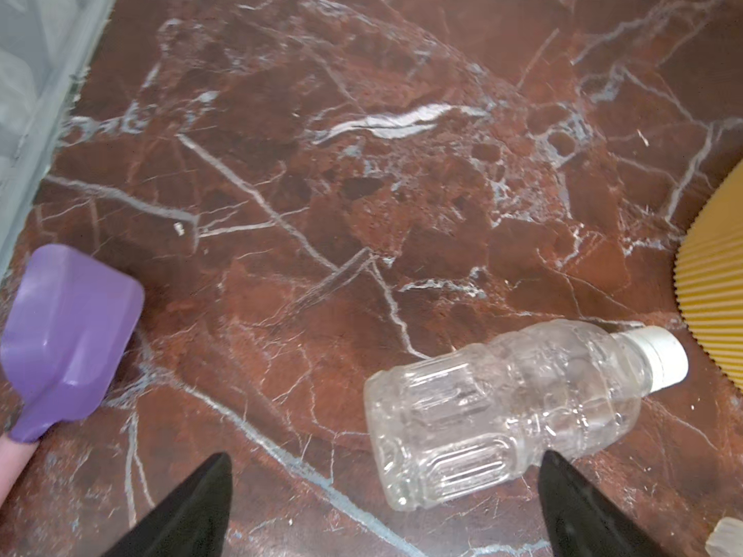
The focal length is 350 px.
Rotating the image by a full turn, which half holds the white cap at <658, 343>, left or right?
1. left
2. right
Answer: 2. right
Suppose the white cap at <658, 343> stays put and the gripper edges left from the camera's view. Does the gap between them shrink?
1. no
2. yes
Answer: 1. no
